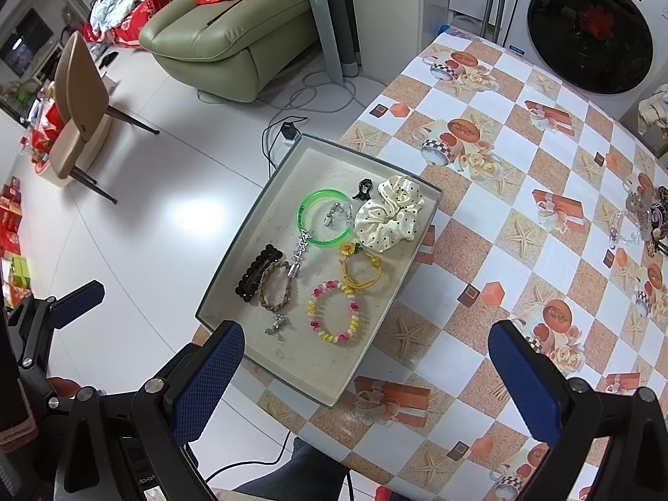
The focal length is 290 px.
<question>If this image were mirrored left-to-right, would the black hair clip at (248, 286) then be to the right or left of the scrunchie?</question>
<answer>right</answer>
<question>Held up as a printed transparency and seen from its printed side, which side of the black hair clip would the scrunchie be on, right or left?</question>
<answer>right</answer>
